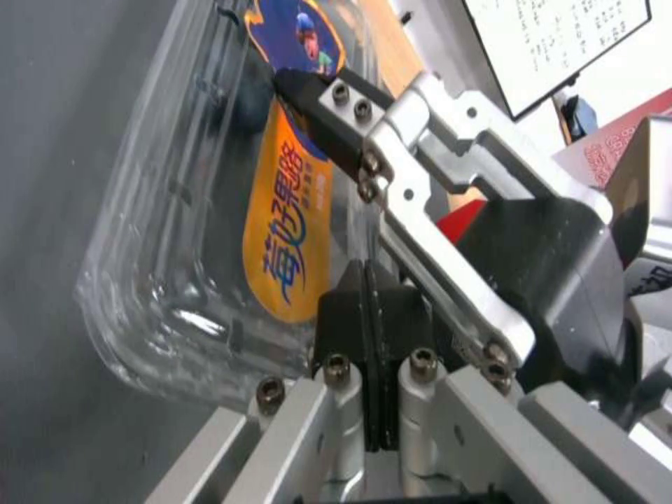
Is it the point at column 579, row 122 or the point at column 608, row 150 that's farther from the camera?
point at column 579, row 122
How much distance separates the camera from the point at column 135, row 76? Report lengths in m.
0.134
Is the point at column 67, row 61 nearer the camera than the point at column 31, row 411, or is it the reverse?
point at column 31, row 411
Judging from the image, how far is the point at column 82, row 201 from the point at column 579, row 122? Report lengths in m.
3.325
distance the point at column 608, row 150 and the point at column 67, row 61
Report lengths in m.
0.343
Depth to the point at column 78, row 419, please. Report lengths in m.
0.088
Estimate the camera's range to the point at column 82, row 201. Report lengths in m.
0.105
